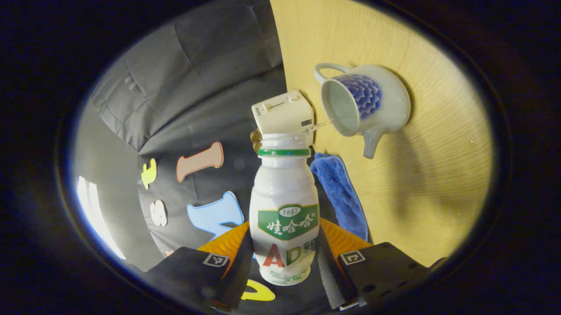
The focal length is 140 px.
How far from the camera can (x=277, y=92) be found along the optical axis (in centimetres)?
66.7

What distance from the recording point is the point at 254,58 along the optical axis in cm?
50.2

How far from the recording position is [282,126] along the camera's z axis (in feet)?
1.295

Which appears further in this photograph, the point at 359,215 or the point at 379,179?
the point at 359,215

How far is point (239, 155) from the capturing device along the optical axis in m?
0.636

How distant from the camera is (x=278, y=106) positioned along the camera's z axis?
0.392 metres

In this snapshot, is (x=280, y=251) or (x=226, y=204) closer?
(x=280, y=251)

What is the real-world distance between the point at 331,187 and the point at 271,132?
0.856ft

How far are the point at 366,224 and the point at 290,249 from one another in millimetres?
346

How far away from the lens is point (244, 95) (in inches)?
25.61

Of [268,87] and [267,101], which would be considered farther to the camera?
[268,87]

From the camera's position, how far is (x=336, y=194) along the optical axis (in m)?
0.404

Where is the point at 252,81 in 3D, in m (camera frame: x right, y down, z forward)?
(-0.163, -0.469, 0.616)

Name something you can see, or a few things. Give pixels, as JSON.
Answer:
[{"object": "water bottle", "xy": [285, 210]}, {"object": "counter", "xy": [438, 175]}, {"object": "open teapot", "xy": [363, 107]}]

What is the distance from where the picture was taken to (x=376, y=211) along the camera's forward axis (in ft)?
0.842

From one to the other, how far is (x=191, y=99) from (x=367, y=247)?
2.948 ft

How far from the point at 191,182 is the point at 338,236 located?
734 millimetres

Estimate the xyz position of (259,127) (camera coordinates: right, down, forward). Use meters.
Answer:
(-0.069, -0.105, 0.390)
